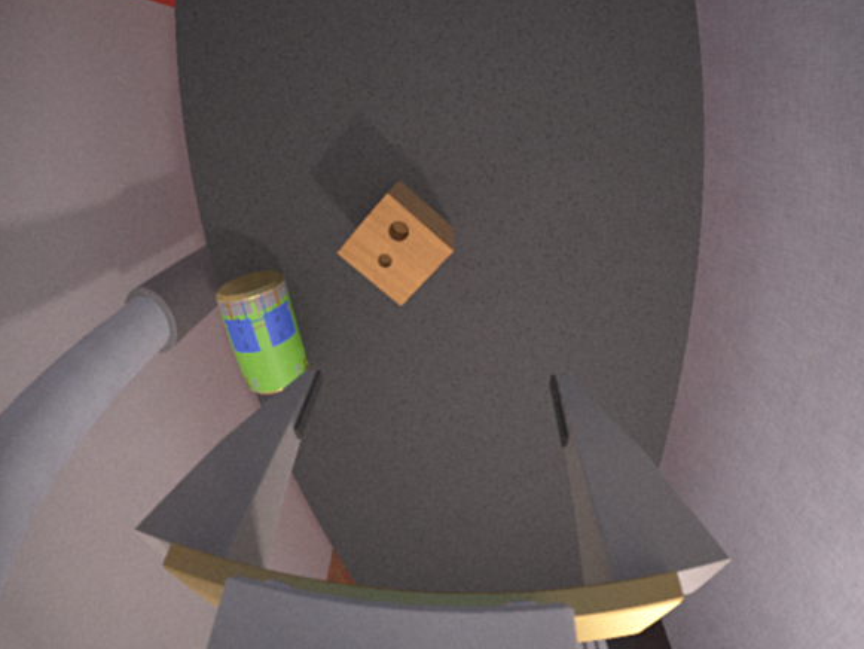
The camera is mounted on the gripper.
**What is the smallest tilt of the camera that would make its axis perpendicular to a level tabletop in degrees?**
27 degrees.

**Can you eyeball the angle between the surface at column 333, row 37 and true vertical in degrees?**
90 degrees.

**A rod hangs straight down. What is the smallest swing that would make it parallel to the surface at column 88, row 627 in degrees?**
0 degrees.

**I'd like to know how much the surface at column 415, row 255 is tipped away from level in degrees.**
0 degrees.

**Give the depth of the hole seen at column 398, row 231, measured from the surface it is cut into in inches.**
1 inch.

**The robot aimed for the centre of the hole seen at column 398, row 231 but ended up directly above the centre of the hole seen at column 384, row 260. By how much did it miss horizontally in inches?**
1 inch.

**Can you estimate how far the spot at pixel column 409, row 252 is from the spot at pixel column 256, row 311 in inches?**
6 inches.

